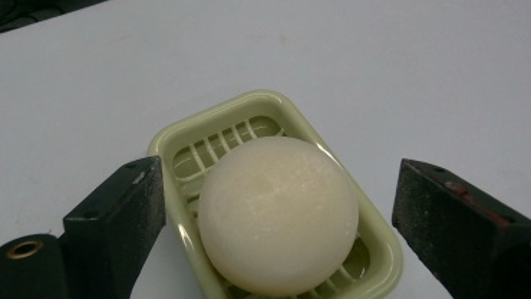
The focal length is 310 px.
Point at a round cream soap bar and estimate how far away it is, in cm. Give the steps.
Pixel: (279, 210)
Endpoints: (198, 216), (358, 216)
Size in pixels = 358 - 198 = 160 px
True size ~ 6.4 cm
Distance from the camera = focal length * true size / size in pixels = 310 * 6.4 / 160 = 12.4 cm
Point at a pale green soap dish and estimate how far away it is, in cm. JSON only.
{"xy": [257, 115], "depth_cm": 18.0}
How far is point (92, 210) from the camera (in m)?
0.07
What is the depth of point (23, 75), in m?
0.23
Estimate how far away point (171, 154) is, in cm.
16.6
